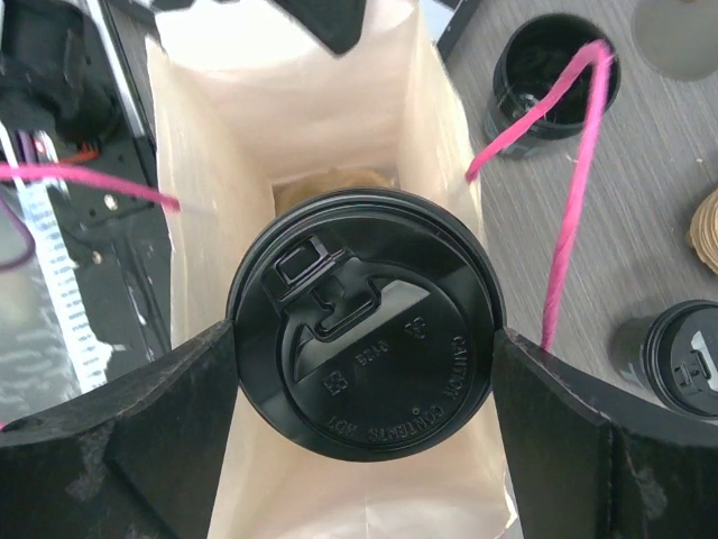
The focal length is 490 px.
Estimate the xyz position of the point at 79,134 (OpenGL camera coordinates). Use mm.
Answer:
(-240, 116, -423)

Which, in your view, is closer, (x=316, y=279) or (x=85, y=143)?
(x=316, y=279)

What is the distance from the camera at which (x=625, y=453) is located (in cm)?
6.7

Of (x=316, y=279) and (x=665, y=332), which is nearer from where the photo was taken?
(x=316, y=279)

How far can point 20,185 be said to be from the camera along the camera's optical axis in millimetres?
461

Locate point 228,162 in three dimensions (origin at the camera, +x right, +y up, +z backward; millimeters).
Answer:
(-71, 58, -266)

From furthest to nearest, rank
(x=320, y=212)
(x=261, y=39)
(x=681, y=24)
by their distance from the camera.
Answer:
(x=681, y=24)
(x=261, y=39)
(x=320, y=212)

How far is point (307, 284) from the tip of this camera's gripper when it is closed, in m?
0.025

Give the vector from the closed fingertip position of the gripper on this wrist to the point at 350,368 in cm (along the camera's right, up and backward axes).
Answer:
(-0.5, -1.0, 0.4)

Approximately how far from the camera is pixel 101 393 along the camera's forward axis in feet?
0.300

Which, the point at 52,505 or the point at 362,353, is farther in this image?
the point at 362,353

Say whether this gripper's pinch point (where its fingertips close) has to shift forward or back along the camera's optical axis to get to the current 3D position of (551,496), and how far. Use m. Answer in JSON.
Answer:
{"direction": "back", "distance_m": 0.055}

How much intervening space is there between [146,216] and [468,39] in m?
0.354

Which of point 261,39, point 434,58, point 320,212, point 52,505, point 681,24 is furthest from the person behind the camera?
point 681,24

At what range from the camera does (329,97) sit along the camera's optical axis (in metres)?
0.260

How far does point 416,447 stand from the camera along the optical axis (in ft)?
0.485

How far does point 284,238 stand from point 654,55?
0.492m

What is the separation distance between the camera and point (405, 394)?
0.145 meters

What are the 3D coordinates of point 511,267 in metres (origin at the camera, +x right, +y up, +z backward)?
(0.144, 0.001, -0.455)

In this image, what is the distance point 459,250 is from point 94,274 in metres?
0.411

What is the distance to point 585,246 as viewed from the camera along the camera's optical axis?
1.498ft

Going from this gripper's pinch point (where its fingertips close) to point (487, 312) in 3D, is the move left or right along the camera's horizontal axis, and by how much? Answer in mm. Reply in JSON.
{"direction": "right", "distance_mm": 36}

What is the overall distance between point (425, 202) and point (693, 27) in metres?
0.433

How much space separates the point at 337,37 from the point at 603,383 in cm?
16.0

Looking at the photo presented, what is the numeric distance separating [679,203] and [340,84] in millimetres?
386

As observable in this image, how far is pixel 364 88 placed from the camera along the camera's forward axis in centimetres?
25.7

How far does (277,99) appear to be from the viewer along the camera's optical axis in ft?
0.835
